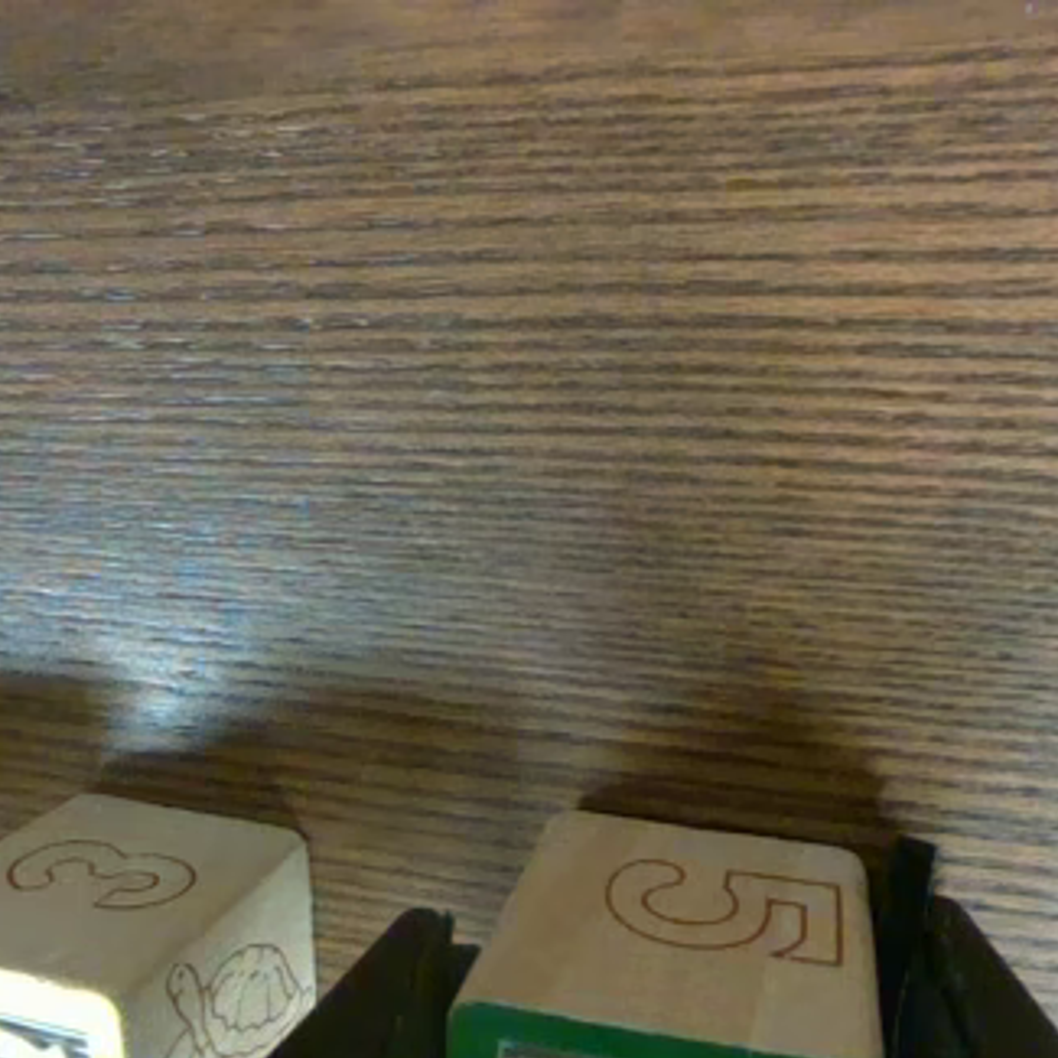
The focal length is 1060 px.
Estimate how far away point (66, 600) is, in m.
0.114
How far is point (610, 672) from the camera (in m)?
0.100
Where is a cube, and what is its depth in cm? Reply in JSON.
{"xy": [83, 981], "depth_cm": 8.7}
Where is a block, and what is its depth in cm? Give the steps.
Pixel: (668, 1010)
Edge pixels: (463, 992), (877, 992)
Apparent size = 877 - 463 = 414 px
Real size: about 3.1 cm
Distance = focal length * real size / apparent size = 1060 * 3.1 / 414 = 7.9 cm
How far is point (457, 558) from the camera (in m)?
0.101
